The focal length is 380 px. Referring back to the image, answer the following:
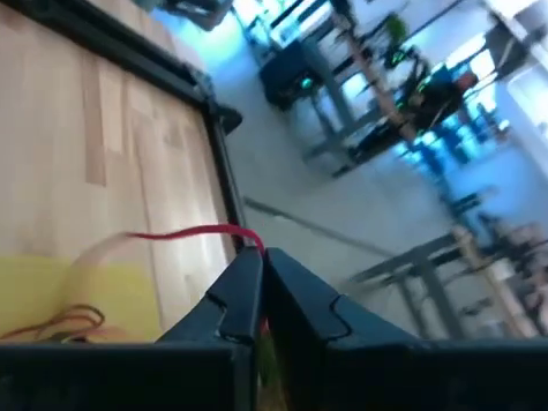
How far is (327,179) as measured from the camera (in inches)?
146.94

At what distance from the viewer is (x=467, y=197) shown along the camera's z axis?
434.1 cm

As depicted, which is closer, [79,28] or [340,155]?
[79,28]

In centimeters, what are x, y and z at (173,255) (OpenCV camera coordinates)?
(-10.9, 5.4, 39.9)

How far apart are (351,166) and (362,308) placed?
12.749 ft

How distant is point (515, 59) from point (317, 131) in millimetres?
2308

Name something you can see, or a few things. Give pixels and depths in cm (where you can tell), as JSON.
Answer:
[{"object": "bin", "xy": [40, 291], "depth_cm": 24.0}, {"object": "red rubber band", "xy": [179, 233]}]

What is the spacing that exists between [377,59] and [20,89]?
3.691 m

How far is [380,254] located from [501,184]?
154.5 cm

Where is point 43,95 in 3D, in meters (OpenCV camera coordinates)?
(-0.234, -0.112, 0.357)

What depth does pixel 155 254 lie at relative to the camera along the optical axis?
378 mm

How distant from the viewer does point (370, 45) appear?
146.58 inches

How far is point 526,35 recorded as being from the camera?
432.4 cm

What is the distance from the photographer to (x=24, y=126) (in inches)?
12.71

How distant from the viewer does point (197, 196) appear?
1.593ft

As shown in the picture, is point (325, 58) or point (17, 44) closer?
point (17, 44)

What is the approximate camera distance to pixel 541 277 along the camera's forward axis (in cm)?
362.9

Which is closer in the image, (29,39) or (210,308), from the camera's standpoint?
(210,308)
